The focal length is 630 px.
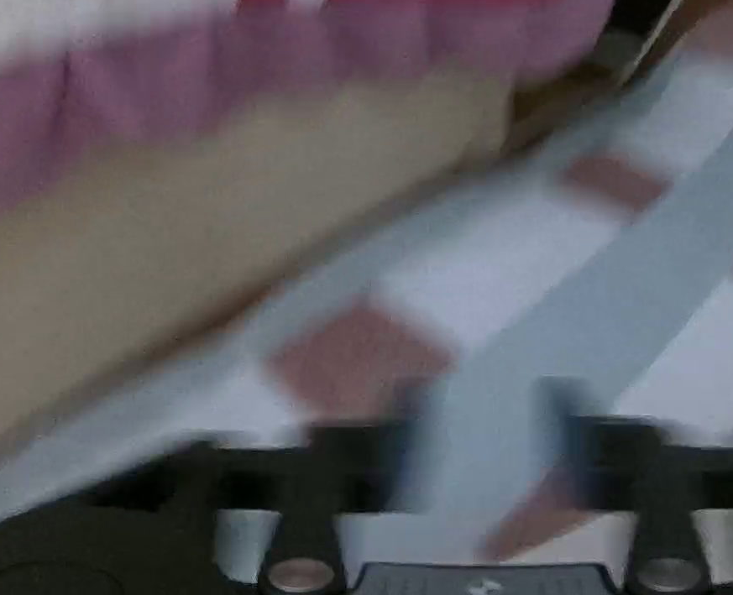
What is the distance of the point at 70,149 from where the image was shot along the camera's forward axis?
0.697 ft

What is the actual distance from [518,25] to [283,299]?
7.69 inches

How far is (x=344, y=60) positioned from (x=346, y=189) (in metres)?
0.072

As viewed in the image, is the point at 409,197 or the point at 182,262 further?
the point at 409,197

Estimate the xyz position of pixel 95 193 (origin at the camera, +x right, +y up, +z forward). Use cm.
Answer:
(-11.5, 4.2, 24.5)

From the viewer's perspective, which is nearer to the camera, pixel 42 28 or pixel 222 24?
pixel 42 28

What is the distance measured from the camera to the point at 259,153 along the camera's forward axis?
0.285 metres

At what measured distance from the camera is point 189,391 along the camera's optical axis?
0.312 meters

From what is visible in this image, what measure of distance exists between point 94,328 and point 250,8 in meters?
0.157

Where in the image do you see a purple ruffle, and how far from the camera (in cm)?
[138, 91], 22.4 cm

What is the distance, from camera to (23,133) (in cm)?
20.1

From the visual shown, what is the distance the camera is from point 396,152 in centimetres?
33.5

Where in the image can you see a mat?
[641,250]

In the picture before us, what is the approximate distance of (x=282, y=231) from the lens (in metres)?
0.319

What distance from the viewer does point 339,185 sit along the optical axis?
1.065 ft

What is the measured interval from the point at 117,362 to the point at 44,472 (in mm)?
70

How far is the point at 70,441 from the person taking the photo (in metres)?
0.292

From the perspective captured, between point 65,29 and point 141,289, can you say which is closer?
point 65,29

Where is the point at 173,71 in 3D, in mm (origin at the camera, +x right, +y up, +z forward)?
(-78, 86, 230)
